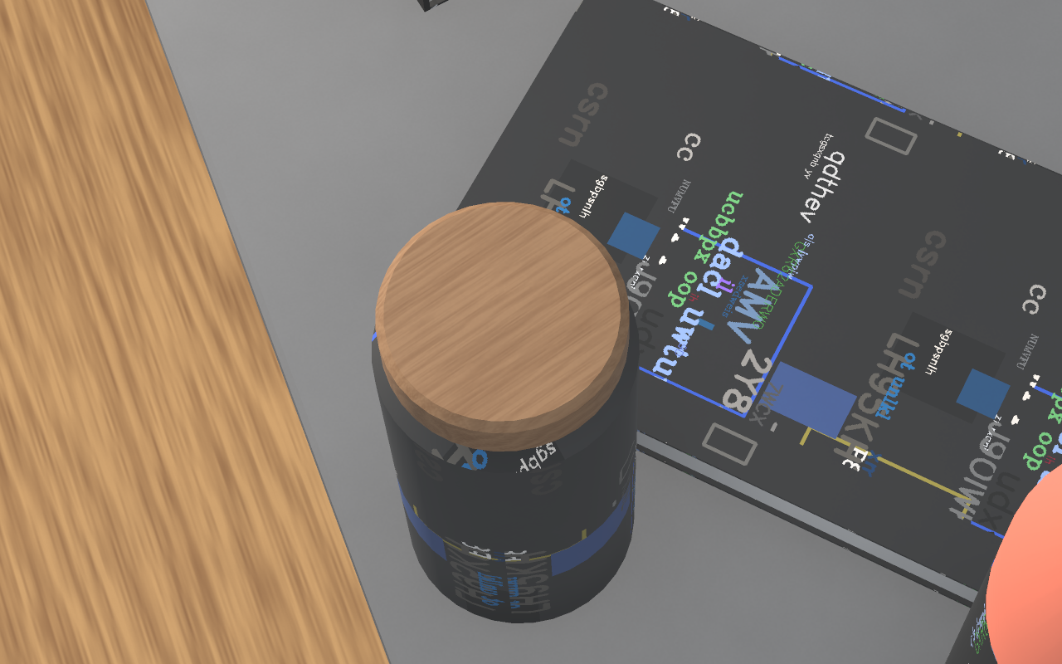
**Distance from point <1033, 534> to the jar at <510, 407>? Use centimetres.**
Approximately 11.5 cm.

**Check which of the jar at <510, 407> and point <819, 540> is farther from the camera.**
Point <819, 540>.

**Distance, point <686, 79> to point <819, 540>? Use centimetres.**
Approximately 14.3 cm.

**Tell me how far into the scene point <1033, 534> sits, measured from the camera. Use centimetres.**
Approximately 49.0 cm.

